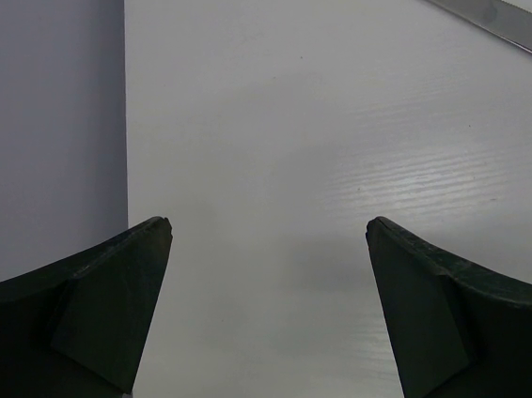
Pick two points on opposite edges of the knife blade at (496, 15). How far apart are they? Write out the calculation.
Real span ≈ 1.7 cm
Opposite edges: (489, 31), (503, 2)
Apparent span = sqrt((503 - 489)^2 + (31 - 2)^2) = 32 px
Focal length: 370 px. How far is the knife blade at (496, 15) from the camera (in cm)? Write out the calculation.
Distance from the camera = focal length * real span / apparent span = 370 * 1.7 / 32 = 19.7 cm
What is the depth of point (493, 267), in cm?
19.4
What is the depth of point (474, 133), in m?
0.204
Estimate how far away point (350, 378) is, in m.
0.223
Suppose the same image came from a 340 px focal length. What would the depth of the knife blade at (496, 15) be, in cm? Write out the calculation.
Distance from the camera = focal length * real span / apparent span = 340 * 1.7 / 32 = 18.1 cm
